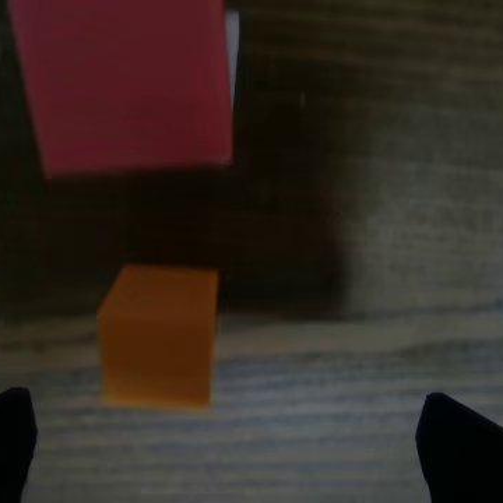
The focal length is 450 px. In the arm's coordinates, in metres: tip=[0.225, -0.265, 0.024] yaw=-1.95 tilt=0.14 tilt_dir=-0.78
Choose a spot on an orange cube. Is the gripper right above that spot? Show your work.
Orange cube: at (158, 336)
Spot straight below the gripper: (223, 335)
Gap right in the picture ≈ -0.014 m
Gap up in the picture ≈ 0.015 m
Picture right, in the arm's axes = (cos(yaw), sin(yaw)) = (cos(-1.95), sin(-1.95)) = (-0.370, -0.929)
Picture up, in the arm's axes = (-sin(yaw), cos(yaw)) = (0.929, -0.370)
Move = gap right · picture right + gap up · picture up = -0.014 · (-0.370, -0.929) + 0.015 · (0.929, -0.370) = (0.019, 0.007) m
New position = tip + move = (0.225, -0.265) + (0.019, 0.007) = (0.244, -0.258) m
Distance to move = √(0.019² + 0.007²) = 0.02025 m
Lined up (within 0.02 m)? 0.02025 ≥ 0.02, so no
